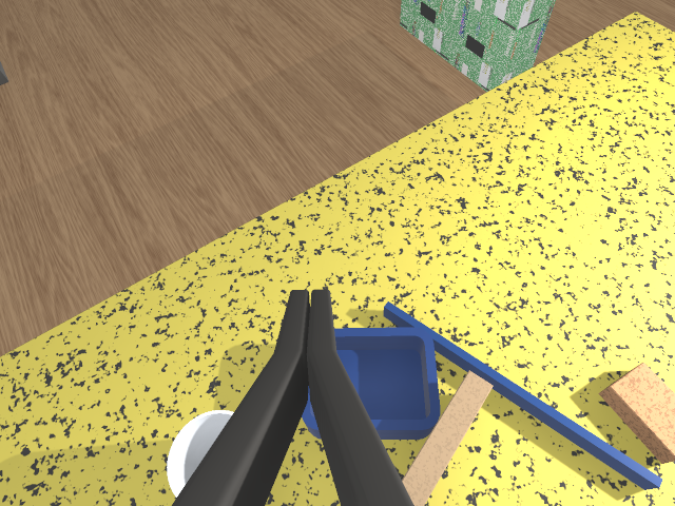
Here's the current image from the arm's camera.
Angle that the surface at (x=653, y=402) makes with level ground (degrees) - 0°
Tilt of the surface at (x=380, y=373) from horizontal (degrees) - 0°
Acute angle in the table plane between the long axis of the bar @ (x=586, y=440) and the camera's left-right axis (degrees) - 38°
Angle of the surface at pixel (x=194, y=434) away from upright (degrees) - 2°
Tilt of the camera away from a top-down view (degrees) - 32°
